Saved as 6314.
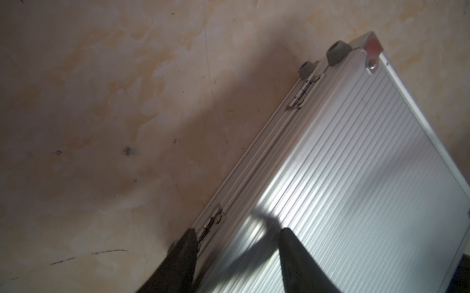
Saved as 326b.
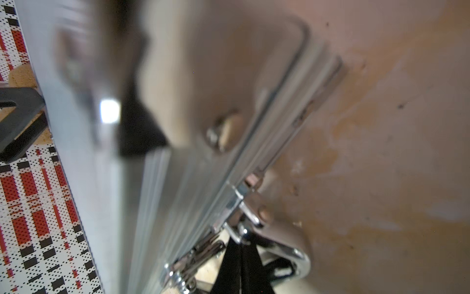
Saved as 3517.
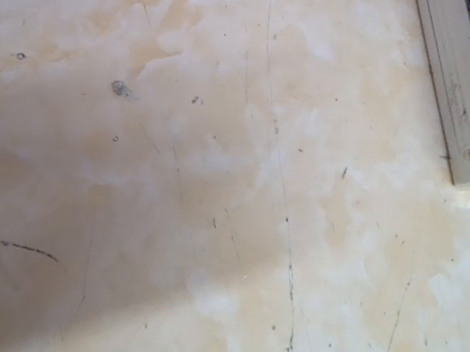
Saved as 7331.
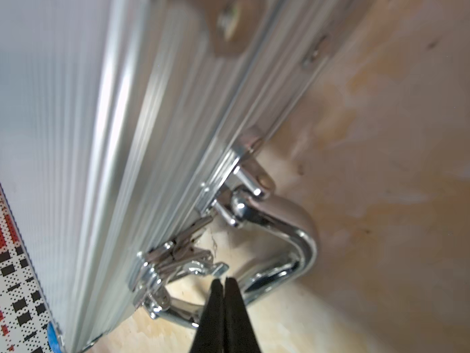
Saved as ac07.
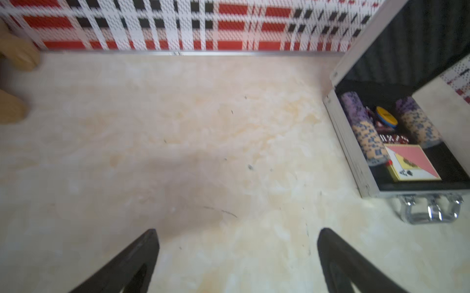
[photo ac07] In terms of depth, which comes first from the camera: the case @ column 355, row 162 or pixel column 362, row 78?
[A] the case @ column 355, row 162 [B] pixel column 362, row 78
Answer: [A] the case @ column 355, row 162
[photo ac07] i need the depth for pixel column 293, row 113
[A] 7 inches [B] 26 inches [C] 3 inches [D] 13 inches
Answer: [D] 13 inches
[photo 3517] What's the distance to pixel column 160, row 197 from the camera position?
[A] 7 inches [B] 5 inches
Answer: [A] 7 inches
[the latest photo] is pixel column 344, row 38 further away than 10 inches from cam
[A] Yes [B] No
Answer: [A] Yes
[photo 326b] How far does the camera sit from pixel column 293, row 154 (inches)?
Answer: 3 inches
